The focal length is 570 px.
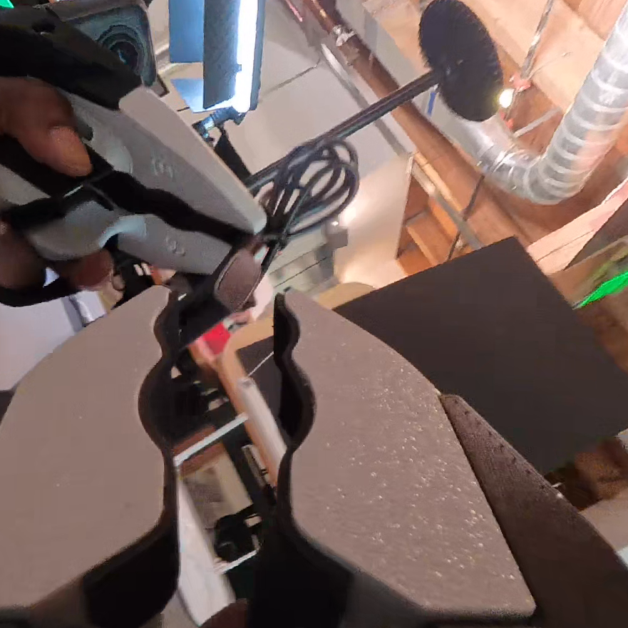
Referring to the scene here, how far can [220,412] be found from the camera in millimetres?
1964

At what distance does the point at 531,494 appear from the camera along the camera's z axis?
82 mm

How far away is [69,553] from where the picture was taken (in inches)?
2.51

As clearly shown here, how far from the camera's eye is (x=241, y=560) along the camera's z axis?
5.863 ft

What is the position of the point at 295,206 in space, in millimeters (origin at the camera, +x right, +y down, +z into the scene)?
(-8, -35, 189)

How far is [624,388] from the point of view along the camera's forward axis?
77.8 centimetres

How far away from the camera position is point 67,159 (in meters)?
0.154

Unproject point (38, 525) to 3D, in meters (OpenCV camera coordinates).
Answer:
(-0.035, 0.027, 0.066)

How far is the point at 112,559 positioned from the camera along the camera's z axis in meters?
0.064

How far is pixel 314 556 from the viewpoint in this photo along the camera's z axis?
0.070 metres

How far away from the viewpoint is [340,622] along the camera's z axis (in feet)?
0.232
